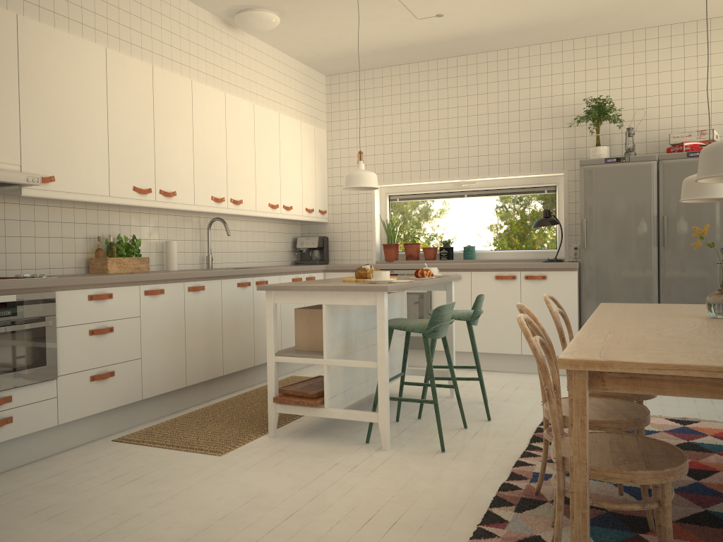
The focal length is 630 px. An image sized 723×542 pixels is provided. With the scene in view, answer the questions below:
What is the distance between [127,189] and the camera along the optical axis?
3995 millimetres

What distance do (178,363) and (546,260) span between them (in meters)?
3.19

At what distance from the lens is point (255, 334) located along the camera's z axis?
4906mm

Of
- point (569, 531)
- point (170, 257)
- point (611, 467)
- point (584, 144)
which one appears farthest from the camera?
point (584, 144)

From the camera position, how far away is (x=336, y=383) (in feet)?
11.5

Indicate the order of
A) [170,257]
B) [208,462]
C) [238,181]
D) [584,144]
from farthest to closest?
[584,144]
[238,181]
[170,257]
[208,462]

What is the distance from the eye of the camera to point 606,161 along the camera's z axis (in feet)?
16.3

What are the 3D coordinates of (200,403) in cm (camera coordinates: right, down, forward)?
(-112, 96, 438)

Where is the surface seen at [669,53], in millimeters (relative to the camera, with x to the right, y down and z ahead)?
(2569, -1772, 5220)

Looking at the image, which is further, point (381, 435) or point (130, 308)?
point (130, 308)

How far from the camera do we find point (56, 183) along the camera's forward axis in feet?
11.5

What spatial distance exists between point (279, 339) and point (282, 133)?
1.90 meters

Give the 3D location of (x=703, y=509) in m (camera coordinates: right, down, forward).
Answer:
(1.33, 0.95, 2.44)

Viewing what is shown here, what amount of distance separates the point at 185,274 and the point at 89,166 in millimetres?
882

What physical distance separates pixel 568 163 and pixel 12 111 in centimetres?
433

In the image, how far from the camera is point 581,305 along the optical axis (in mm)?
5066

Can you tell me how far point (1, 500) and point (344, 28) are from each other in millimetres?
4127

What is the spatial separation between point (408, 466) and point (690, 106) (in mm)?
3996

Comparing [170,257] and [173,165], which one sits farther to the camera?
[170,257]

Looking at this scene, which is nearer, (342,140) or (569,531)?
(569,531)

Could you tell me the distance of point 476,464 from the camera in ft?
9.93

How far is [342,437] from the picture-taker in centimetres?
352

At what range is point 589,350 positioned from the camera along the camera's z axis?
1.67 metres
